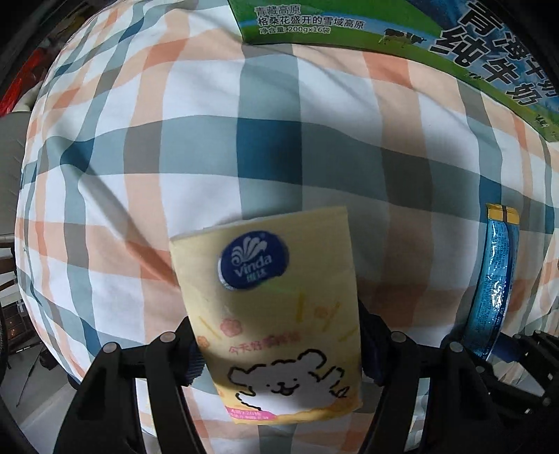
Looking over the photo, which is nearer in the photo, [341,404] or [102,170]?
[341,404]

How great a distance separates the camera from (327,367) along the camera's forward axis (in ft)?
0.236

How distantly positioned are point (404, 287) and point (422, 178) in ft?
0.185

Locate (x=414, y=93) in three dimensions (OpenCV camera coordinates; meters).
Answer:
(0.074, -0.079, 0.082)

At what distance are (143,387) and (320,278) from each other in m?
0.167

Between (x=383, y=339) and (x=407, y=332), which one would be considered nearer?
(x=383, y=339)

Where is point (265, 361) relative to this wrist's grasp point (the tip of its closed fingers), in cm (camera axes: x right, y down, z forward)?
(-0.5, 1.1, -6.0)

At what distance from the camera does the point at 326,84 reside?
85 mm

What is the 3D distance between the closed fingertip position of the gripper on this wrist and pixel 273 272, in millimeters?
66

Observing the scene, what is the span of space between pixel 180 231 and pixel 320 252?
0.222ft

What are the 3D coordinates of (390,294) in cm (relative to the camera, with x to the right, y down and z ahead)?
(5.6, 2.9, 9.7)

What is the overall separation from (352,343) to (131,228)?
121 mm

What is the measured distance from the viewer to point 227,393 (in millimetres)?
72

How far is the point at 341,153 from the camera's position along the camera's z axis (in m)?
0.089

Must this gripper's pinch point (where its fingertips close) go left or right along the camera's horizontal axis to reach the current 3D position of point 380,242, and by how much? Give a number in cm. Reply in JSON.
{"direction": "right", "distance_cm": 4.7}

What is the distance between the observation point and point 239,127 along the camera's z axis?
0.089m

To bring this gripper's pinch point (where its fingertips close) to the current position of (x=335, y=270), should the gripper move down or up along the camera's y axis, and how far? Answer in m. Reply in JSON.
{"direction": "up", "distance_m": 0.023}

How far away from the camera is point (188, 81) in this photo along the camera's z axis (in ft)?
0.283

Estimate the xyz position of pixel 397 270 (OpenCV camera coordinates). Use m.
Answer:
(0.058, 0.017, 0.095)

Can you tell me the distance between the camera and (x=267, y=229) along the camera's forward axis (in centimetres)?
6.9

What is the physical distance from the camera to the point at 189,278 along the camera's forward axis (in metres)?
0.069

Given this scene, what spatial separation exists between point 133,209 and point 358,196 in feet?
0.377

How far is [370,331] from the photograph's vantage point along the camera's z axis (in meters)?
0.078

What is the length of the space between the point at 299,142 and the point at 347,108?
0.031m

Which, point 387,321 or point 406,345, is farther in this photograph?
point 387,321
